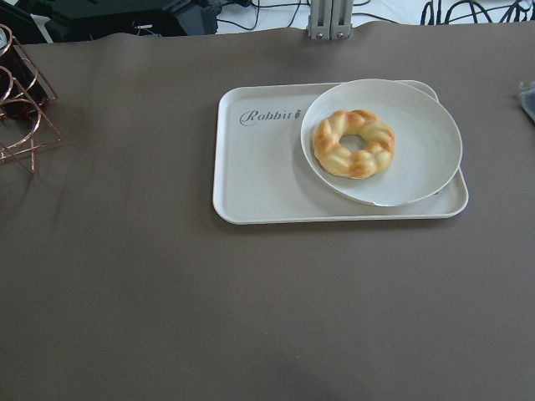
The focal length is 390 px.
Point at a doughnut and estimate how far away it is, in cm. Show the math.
Position in the image: (370, 160)
Endpoints: (313, 144), (394, 144)
Size in the image = 394 - 313 = 81 px
Real size ≈ 10.0 cm
Depth = focal length * real size / size in the image = 390 * 10.0 / 81 = 48.1 cm
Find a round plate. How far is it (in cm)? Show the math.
Position in the image: (428, 146)
Endpoints: (301, 142), (461, 142)
Size in the image = 461 - 301 = 160 px
Real size ≈ 19.8 cm
Depth = focal length * real size / size in the image = 390 * 19.8 / 160 = 48.3 cm
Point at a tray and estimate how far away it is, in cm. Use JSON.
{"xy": [266, 183], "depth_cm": 49.7}
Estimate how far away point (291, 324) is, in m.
0.410
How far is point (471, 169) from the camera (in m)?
0.492
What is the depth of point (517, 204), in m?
0.464
